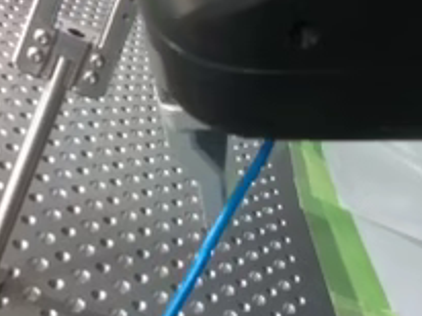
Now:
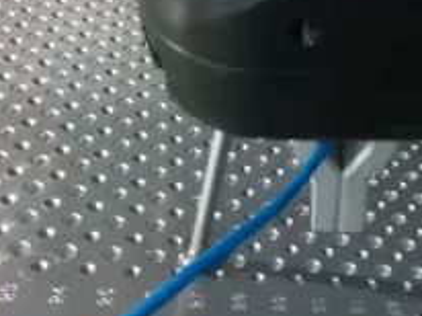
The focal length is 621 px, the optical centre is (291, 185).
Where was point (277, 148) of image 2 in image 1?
[118, 200]
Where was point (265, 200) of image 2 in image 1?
[86, 243]
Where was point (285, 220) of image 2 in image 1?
[103, 266]
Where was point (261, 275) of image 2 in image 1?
[54, 313]
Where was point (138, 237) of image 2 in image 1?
out of view
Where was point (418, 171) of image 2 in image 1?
[260, 253]
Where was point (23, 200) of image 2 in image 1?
out of view
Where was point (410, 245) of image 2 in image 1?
out of view
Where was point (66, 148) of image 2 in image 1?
out of view
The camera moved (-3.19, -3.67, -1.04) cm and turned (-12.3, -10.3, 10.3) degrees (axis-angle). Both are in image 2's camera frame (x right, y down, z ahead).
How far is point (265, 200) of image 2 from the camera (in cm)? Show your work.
In image 1: (86, 243)
Lens distortion: small
Corrected for the turn = (86, 243) rotated by (12.3, 10.3, -10.3) degrees = (205, 134)
Disparity in y = 134 - 200 = -66 px
Pixels from centre = 134 - 185 = -51 px
Depth = (focal length * move down - pixels from centre * move ahead) / disparity = (621 * (-3.67) - (-51) * (-1.04)) / (-66) = (-2279.07 - 53.04) / (-66) = -2332.11 / (-66) = 35.3 cm
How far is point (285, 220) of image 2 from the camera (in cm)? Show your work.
In image 1: (103, 266)
Lens distortion: small
Corrected for the turn = (103, 266) rotated by (12.3, 10.3, -10.3) degrees = (226, 153)
Disparity in y = 153 - 220 = -67 px
Pixels from centre = 153 - 185 = -32 px
Depth = (focal length * move down - pixels from centre * move ahead) / disparity = (621 * (-3.67) - (-32) * (-1.04)) / (-67) = (-2279.07 - 33.28) / (-67) = -2312.35 / (-67) = 34.5 cm
